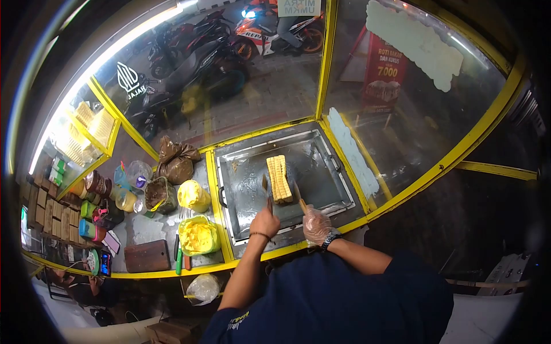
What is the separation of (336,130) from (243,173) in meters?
0.466

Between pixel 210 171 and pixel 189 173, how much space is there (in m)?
0.104

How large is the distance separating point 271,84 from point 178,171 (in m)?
2.059

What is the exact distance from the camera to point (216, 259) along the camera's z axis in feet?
2.051

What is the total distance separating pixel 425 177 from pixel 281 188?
0.496 m

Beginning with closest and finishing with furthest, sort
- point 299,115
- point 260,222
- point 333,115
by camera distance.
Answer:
point 260,222 → point 333,115 → point 299,115

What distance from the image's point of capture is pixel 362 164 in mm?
635

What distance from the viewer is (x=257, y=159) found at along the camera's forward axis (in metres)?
0.821

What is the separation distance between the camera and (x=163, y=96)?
63.39 inches

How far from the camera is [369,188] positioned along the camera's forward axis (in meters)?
0.623

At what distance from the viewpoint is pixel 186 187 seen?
0.639 metres

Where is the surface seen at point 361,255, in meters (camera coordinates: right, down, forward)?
(0.210, 0.205, 0.389)

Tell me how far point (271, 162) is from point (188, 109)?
2.067 feet

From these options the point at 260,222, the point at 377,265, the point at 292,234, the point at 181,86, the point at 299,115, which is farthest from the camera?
the point at 299,115

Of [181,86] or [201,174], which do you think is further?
[181,86]

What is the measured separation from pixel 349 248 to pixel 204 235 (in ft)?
1.748

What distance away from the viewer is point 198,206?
2.106 feet

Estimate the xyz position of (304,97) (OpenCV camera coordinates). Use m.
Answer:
(0.308, -1.028, 2.141)

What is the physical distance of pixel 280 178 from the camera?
69.4cm

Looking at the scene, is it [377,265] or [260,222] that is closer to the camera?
[377,265]

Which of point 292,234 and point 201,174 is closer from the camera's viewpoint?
point 292,234

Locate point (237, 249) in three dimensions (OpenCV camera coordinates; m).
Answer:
(-0.169, 0.289, 0.638)

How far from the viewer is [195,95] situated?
2.987ft
